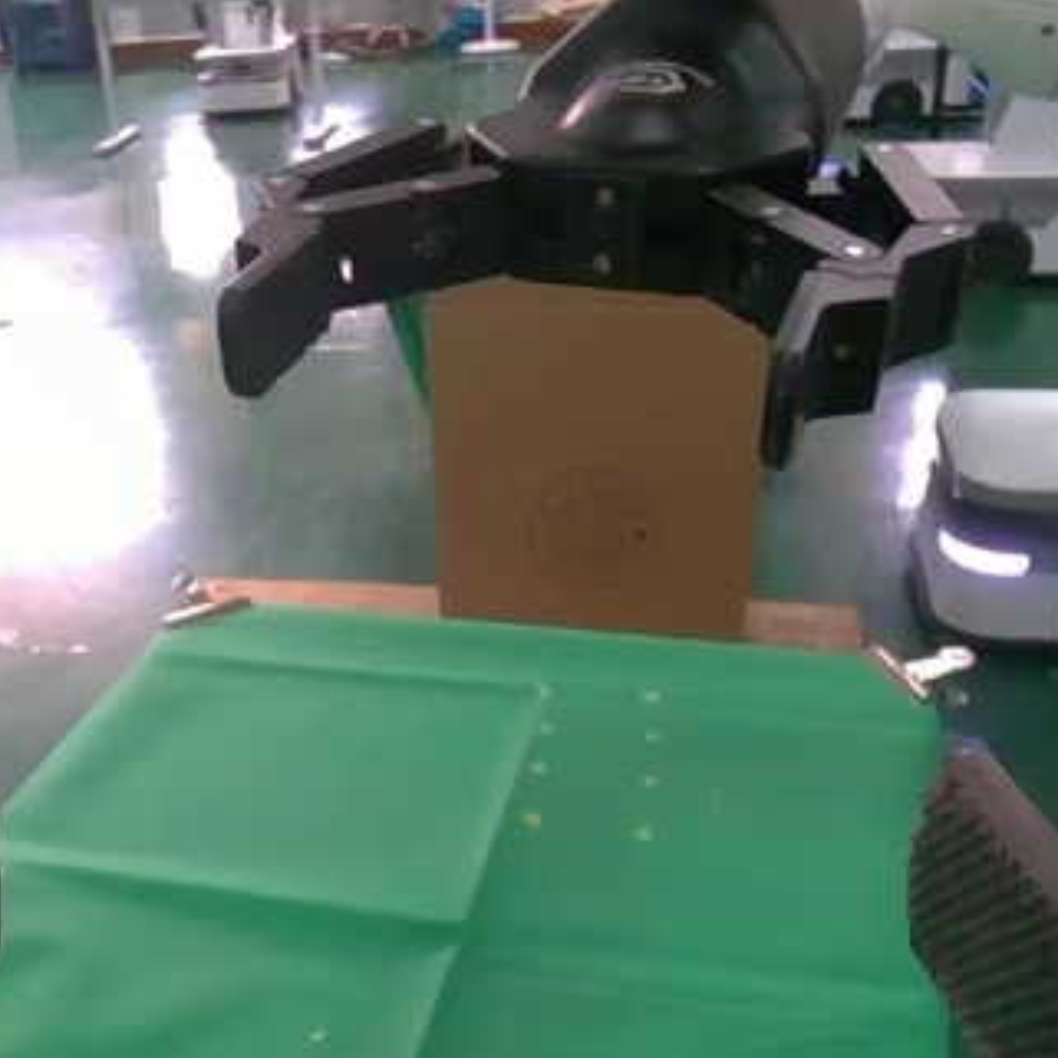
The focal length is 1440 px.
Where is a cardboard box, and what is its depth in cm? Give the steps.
Position in the image: (594, 387)
Edges: (434, 443), (759, 472)
Apparent span = √((759 - 434)² + (472 - 443)²) = 326 px
Physical span ≈ 36.2 cm
Depth = focal length × physical span / apparent span = 1440 × 36.2 / 326 = 159.9 cm
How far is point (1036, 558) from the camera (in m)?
2.107
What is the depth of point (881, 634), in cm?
231.0
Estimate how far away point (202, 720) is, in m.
0.995
